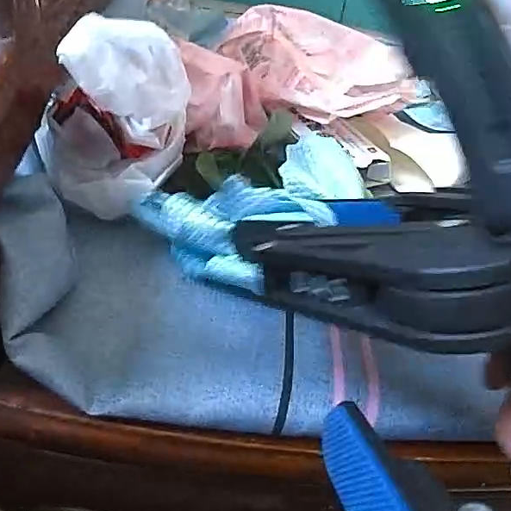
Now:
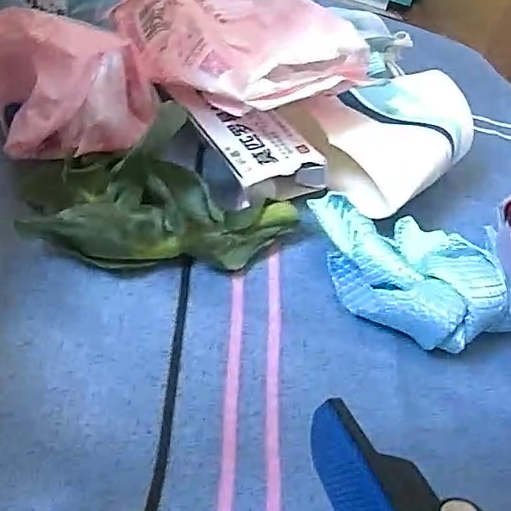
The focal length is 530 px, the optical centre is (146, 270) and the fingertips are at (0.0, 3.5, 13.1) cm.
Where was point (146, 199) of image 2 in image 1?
[265, 182]
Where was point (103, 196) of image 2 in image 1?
[230, 180]
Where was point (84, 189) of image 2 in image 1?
[215, 175]
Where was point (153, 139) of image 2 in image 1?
[267, 139]
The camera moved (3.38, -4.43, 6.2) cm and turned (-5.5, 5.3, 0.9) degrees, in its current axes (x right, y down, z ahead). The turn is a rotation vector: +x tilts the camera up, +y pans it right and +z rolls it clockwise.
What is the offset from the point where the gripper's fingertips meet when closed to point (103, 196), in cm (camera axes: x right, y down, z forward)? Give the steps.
Same point in image 1: (230, 180)
Lens distortion: small
With the camera's turn undone = (230, 180) rotated by (5.5, -5.3, -0.9) degrees = (180, 127)
Parallax in x = 180 - 103 = 77 px
Pixels from centre = 180 - 146 = 34 px
Depth = (focal length · move right - pixels from centre · move ahead) / parallax = (530 · 3.38 - 34 · 6.2) / 77 = (1791.4 - 210.8) / 77 = 1580.6 / 77 = 20.5 cm
Right of the camera = (x - centre x) · depth / focal length = (103 - 146) · 20.5 / 530 = -1.7 cm
Down from the camera = (y - centre y) · depth / focal length = (196 - 270) · 20.5 / 530 = -2.9 cm
From the fingertips = (right, down, depth) - fingertips = (-1.7, -2.9, 20.5) - (0.0, 3.5, 13.1) = (-1.7, -6.4, 7.4) cm
Would closing now pinch that exact spot? no
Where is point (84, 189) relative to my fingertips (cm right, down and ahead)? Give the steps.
Same point in image 1: (215, 175)
Lens distortion: small
With the camera's turn undone = (215, 175) rotated by (5.5, -5.3, -0.9) degrees = (165, 122)
Parallax in x = 165 - 84 = 81 px
Pixels from centre = 165 - 146 = 19 px
Depth = (focal length · move right - pixels from centre · move ahead) / parallax = (530 · 3.38 - 19 · 6.2) / 81 = (1791.4 - 117.8) / 81 = 1673.6 / 81 = 20.7 cm
Right of the camera = (x - centre x) · depth / focal length = (84 - 146) · 20.7 / 530 = -2.4 cm
Down from the camera = (y - centre y) · depth / focal length = (189 - 270) · 20.7 / 530 = -3.2 cm
From the fingertips = (right, down, depth) - fingertips = (-2.4, -3.2, 20.7) - (0.0, 3.5, 13.1) = (-2.4, -6.7, 7.6) cm
Would closing now pinch that exact spot? no
